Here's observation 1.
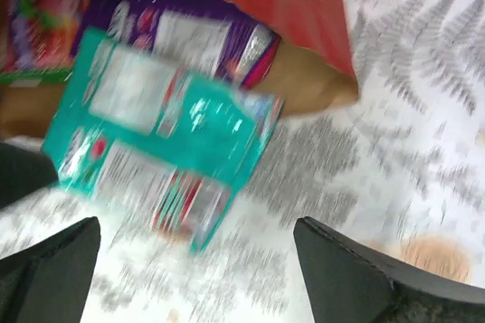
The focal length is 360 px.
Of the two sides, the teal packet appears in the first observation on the left.
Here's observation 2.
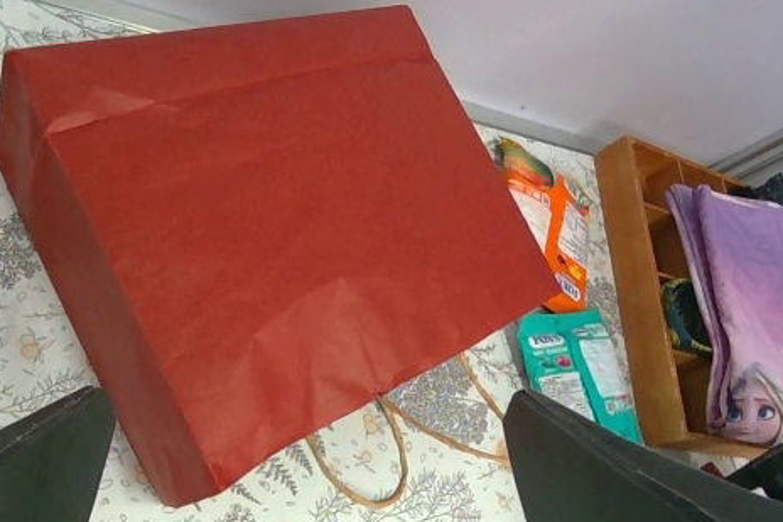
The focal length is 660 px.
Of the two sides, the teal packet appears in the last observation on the right.
